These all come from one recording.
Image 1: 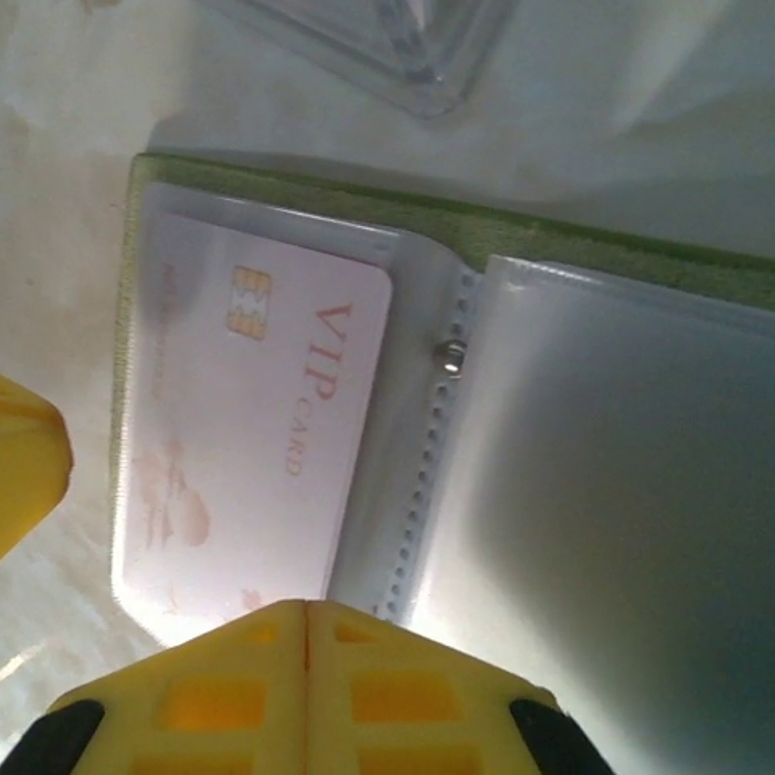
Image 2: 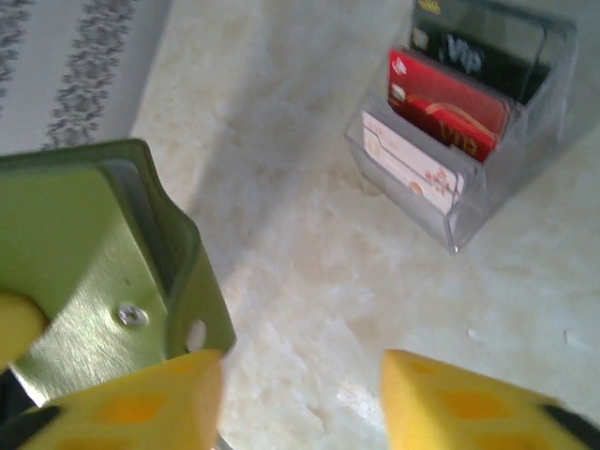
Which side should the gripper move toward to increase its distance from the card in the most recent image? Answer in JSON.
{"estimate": "left"}
